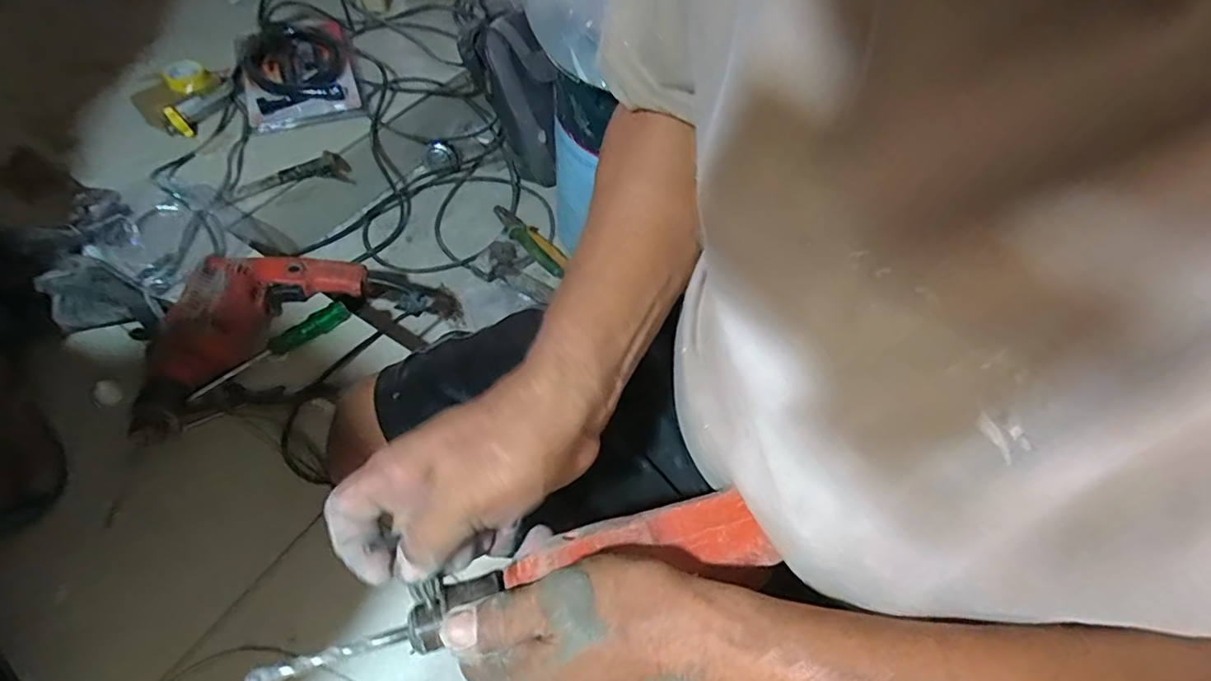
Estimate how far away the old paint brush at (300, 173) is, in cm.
84.9
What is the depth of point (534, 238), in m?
0.927
